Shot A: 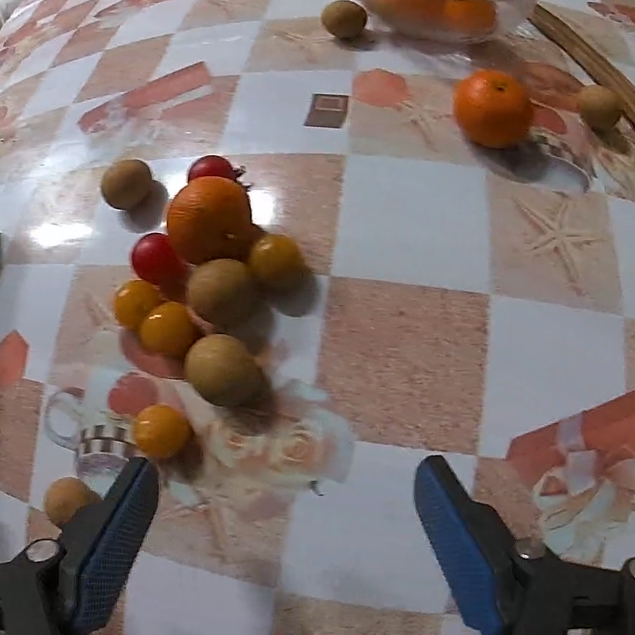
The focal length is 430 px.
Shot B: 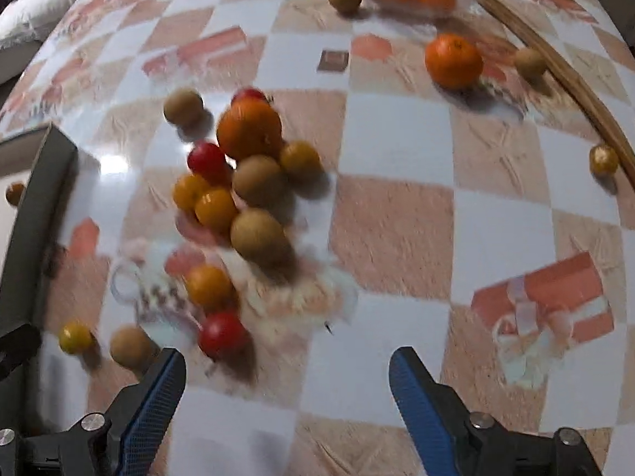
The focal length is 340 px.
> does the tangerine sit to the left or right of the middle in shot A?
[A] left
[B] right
[B] right
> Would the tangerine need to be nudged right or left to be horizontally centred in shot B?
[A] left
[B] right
[B] right
